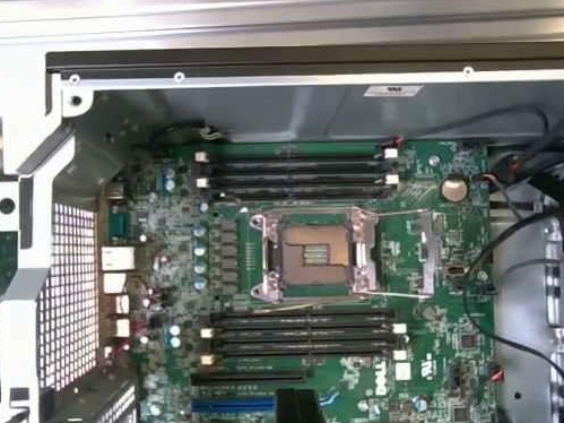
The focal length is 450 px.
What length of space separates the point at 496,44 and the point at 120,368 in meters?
0.329

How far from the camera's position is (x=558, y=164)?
375mm

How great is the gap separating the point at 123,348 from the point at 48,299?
0.111 m

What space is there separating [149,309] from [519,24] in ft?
1.280

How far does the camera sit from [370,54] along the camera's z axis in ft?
0.718

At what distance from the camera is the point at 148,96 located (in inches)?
10.18

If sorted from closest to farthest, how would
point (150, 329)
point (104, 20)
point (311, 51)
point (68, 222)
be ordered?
1. point (311, 51)
2. point (68, 222)
3. point (150, 329)
4. point (104, 20)

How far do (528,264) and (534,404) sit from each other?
11.8 cm

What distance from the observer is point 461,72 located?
0.724ft

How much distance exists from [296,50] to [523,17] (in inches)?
10.90

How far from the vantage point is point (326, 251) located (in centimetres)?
36.2

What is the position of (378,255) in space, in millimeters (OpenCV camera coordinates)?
(78, 36, 365)

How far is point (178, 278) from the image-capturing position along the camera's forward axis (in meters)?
0.356

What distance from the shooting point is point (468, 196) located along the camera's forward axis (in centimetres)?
37.2

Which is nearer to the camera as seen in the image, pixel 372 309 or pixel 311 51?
pixel 311 51

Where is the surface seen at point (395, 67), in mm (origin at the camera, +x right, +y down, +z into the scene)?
(54, -69, 219)

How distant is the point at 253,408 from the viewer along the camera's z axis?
0.341 m

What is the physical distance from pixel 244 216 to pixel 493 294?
0.681ft

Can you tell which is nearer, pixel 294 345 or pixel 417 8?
pixel 294 345

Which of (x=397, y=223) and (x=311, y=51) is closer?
(x=311, y=51)

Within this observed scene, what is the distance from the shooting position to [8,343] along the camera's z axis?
0.199 meters

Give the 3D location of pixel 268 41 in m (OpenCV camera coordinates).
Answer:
(-0.012, -0.145, 0.388)

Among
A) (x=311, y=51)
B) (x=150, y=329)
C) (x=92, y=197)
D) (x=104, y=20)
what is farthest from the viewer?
(x=104, y=20)
